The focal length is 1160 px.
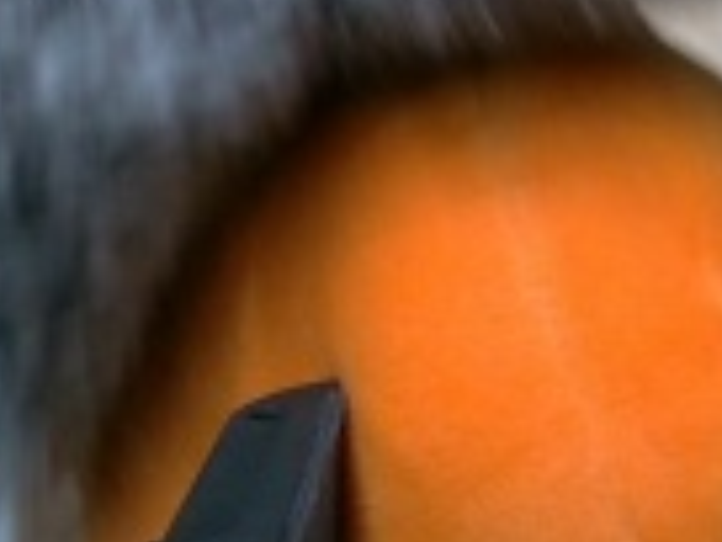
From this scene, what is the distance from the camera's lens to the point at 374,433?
0.090 metres

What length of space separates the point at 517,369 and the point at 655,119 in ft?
0.102

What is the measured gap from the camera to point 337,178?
104 mm

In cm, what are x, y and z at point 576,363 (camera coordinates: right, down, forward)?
(1.7, 0.7, 8.8)

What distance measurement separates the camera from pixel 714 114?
110 mm

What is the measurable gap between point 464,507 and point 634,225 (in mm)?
27

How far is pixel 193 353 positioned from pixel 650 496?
5.0 cm

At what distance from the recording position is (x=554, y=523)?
8.5 cm

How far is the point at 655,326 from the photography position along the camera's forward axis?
0.296 feet

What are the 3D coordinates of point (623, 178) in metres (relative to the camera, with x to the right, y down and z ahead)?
(0.022, -0.008, 0.098)

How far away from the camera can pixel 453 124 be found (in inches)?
4.13

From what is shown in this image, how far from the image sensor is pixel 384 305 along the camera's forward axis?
9.3 centimetres

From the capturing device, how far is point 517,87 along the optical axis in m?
0.111

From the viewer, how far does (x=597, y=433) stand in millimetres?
86

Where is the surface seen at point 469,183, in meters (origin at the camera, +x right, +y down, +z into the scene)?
(0.009, -0.007, 0.098)
